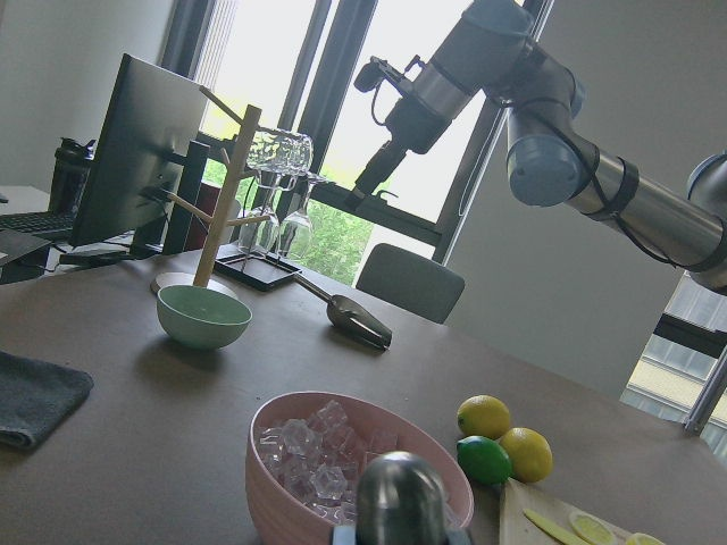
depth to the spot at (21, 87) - 201.3 centimeters
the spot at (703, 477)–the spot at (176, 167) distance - 123.9 centimeters
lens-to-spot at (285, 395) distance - 50.0 centimeters
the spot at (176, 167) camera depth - 119.6 centimeters
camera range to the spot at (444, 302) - 217.1 centimeters
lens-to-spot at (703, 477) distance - 96.6 centimeters
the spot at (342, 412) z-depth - 52.6 centimeters
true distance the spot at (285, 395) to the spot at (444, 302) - 171.9 centimeters
